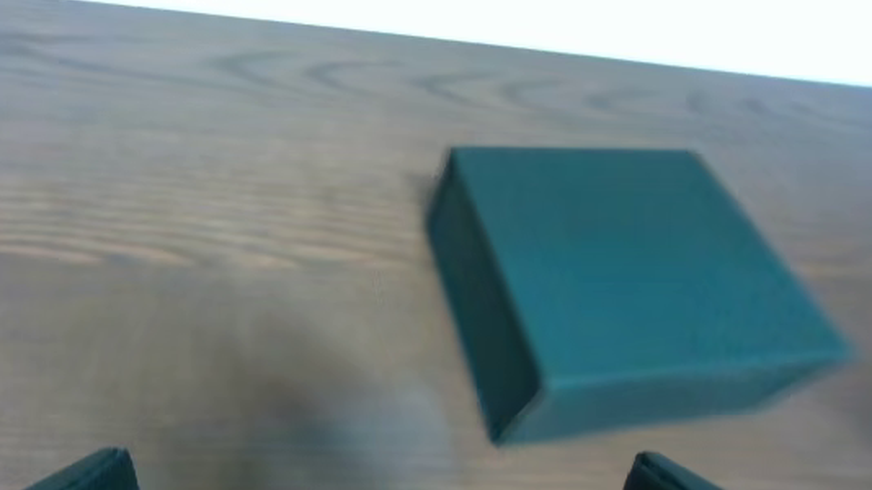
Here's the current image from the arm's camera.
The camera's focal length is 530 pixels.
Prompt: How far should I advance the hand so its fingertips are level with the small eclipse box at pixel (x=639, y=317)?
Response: 184 millimetres.

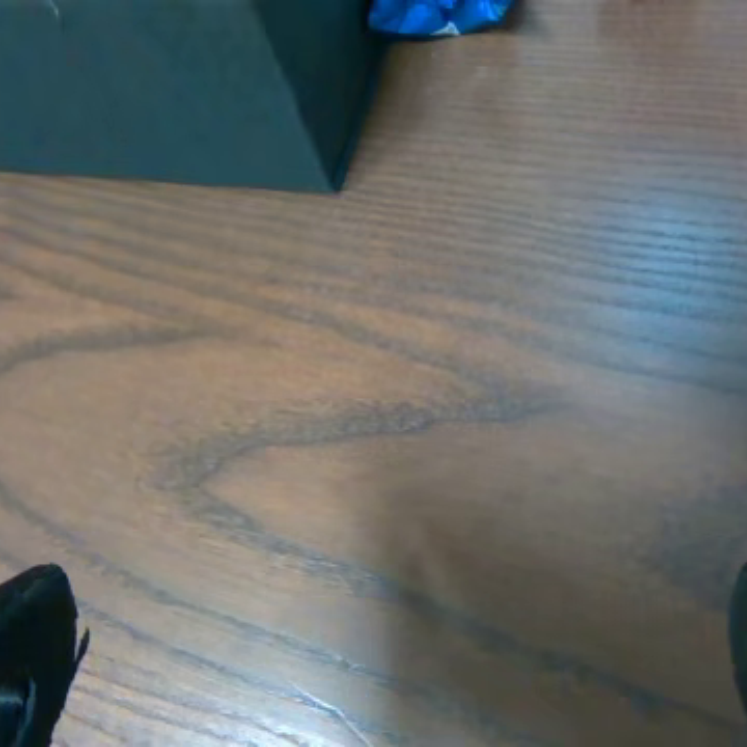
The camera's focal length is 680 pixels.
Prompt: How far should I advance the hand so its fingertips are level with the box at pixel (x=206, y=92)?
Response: 140 millimetres.

